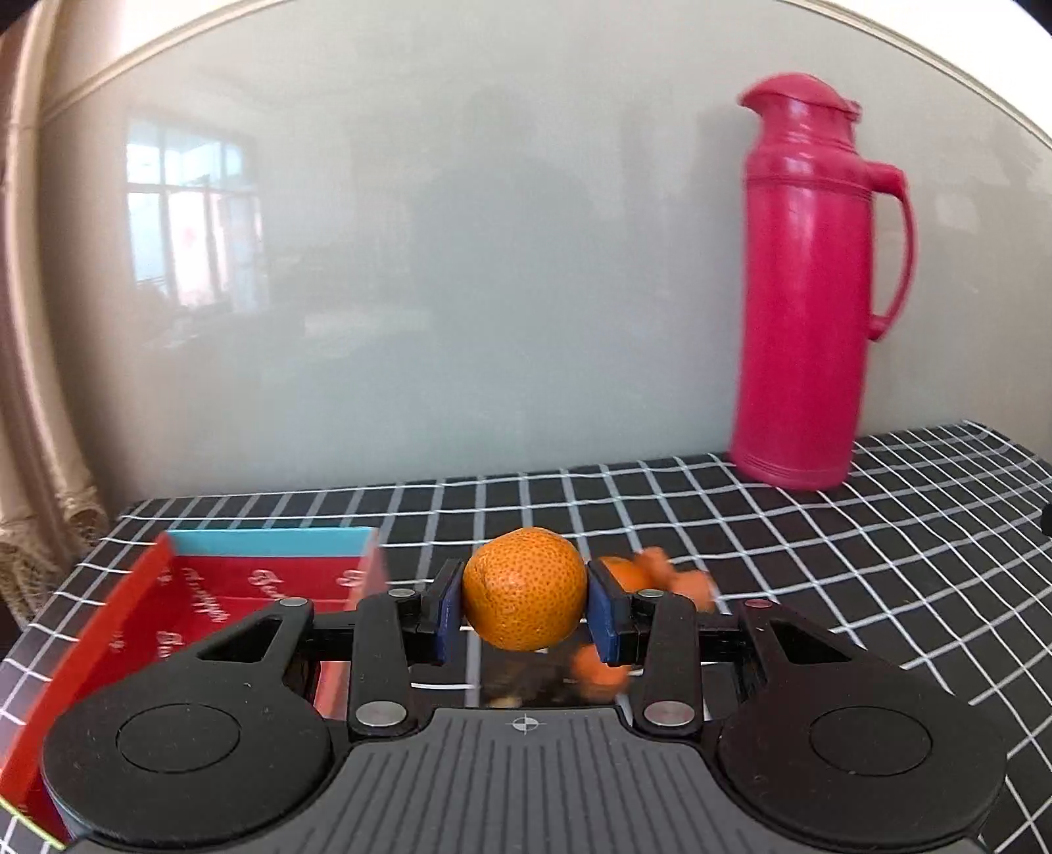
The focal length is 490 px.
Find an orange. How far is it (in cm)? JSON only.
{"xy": [524, 588], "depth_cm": 11.7}
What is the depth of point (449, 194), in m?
0.409
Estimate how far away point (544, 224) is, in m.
0.425
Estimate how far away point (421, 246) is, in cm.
42.6
